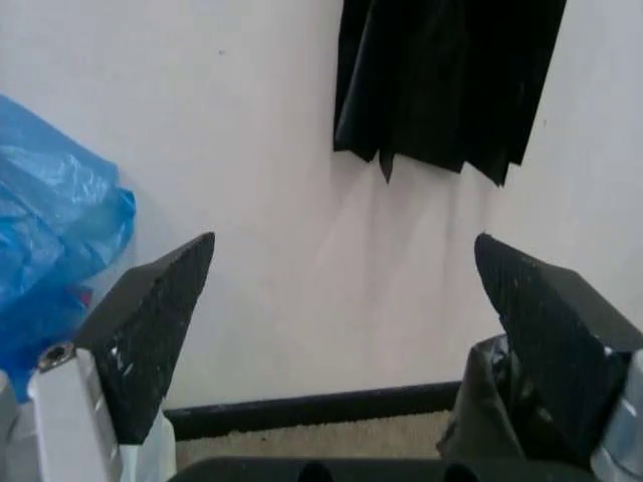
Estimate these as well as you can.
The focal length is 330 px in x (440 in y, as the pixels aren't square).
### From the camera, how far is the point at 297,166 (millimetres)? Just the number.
475

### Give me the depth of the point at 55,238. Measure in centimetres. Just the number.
34.8

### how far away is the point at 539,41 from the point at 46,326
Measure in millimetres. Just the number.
639

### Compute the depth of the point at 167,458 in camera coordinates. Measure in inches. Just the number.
18.4

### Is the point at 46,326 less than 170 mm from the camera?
No

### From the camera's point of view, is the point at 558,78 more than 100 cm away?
No

